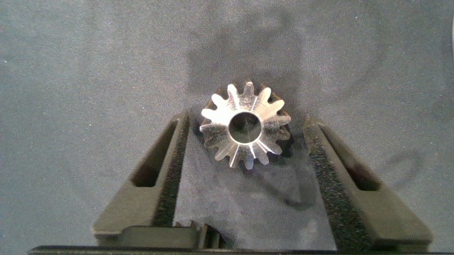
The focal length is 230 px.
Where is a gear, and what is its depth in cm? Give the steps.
Pixel: (245, 129)
Edge pixels: (205, 136), (286, 113)
Apparent size = sqrt((286 - 205)^2 + (136 - 113)^2) = 84 px
True size: about 4.2 cm
Depth = focal length * true size / apparent size = 230 * 4.2 / 84 = 11.5 cm
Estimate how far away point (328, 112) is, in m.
0.131
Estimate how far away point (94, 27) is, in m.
0.125
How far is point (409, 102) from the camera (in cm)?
12.7
